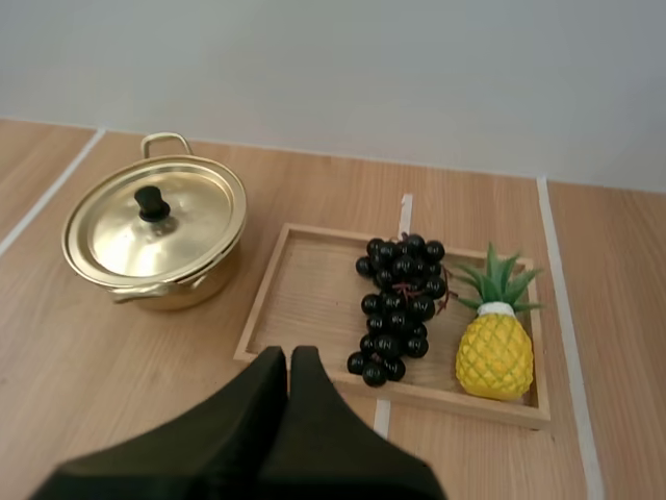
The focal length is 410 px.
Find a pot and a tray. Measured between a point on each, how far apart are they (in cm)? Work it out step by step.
Pot: pixel (157, 234), depth ≈ 36.7 cm
Tray: pixel (303, 302), depth ≈ 40.0 cm
Gap in the image plane ≈ 14.6 cm
Depth gap = 40.0 - 36.7 = 3.3 cm
Straight-line distance = sqrt(gap in the image plane^2 + depth gap^2) = sqrt(14.6^2 + 3.3^2) = 15.0 cm
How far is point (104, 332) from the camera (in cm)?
39.3
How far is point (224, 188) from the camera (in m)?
0.411
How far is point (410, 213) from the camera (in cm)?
48.0
